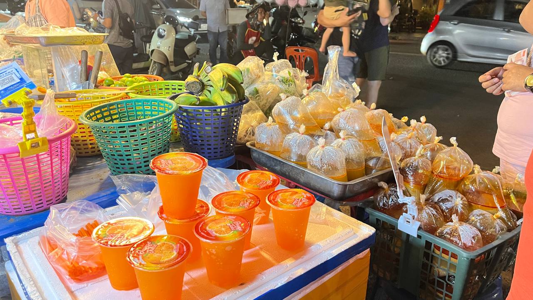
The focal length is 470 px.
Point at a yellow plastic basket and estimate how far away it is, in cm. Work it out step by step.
Position in the image: (81, 106)
Edge pixels: (75, 154), (94, 89)
Span in pixels = √((94 - 75)² + (154 - 89)²) = 68 px
Physical span ≈ 26.2 cm
Distance = focal length × physical span / span in pixels = 470 × 26.2 / 68 = 181.1 cm
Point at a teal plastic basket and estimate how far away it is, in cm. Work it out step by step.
Position in the image: (131, 132)
Edge pixels: (95, 138), (171, 123)
Span in pixels = √((171 - 95)² + (138 - 123)²) = 77 px
Physical span ≈ 26.1 cm
Distance = focal length × physical span / span in pixels = 470 × 26.1 / 77 = 159.3 cm
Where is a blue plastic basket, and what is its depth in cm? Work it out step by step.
Position in the image: (209, 128)
Edge pixels: (178, 126), (237, 130)
Span in pixels = √((237 - 178)² + (130 - 126)²) = 59 px
Physical span ≈ 22.5 cm
Distance = focal length × physical span / span in pixels = 470 × 22.5 / 59 = 179.2 cm
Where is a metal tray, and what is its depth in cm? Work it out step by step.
Position in the image: (317, 178)
Edge pixels: (251, 158), (392, 178)
Span in pixels = √((392 - 251)² + (178 - 158)²) = 142 px
Physical span ≈ 50.3 cm
Distance = focal length × physical span / span in pixels = 470 × 50.3 / 142 = 166.5 cm
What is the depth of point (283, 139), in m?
1.84
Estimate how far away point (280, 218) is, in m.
1.25
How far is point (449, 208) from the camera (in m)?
1.58
